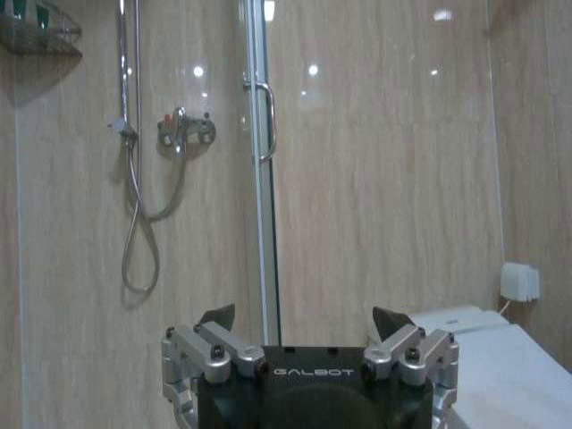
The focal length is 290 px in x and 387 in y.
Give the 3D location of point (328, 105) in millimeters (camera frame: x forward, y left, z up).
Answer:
(1202, -154, 345)

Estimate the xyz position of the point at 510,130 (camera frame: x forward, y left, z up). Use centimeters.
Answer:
(126.3, -95.5, 28.1)

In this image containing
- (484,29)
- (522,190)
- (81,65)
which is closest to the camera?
(81,65)

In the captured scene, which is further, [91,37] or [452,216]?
[452,216]

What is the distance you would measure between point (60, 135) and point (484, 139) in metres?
1.716

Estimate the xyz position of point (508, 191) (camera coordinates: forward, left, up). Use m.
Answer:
(1.274, -0.956, 0.080)

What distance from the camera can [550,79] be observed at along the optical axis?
1.103m

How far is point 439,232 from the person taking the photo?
49.13 inches

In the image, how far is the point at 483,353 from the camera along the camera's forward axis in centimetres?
84.5

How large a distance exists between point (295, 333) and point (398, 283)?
17.81 inches

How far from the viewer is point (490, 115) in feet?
4.377

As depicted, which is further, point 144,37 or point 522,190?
point 522,190

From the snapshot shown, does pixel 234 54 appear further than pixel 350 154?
No

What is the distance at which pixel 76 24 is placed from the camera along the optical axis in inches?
40.86

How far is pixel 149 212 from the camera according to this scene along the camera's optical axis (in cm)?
104.3

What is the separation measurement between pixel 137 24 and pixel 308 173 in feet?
2.529

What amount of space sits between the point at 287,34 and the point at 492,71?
37.75 inches

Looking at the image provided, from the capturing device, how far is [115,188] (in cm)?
102.8

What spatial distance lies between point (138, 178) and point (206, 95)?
1.119 feet

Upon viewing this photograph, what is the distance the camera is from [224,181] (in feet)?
3.610

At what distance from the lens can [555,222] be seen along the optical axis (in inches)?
43.02

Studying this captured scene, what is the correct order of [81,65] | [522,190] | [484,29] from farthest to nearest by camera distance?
[484,29]
[522,190]
[81,65]

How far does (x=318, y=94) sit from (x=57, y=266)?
1.058 metres
